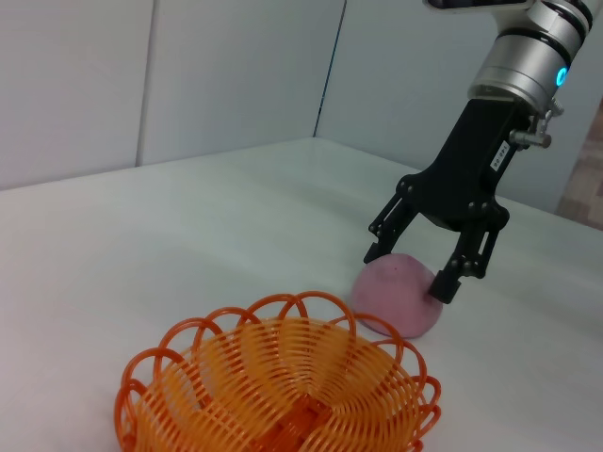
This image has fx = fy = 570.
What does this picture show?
A black robotic gripper is positioned around a pink, rounded object on a white surface, behind an orange basket with a looped rim.
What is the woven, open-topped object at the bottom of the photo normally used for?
Holding or serving items such as fruit
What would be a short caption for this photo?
Robot gripper at work on a white table
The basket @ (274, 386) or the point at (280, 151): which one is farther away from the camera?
The point at (280, 151)
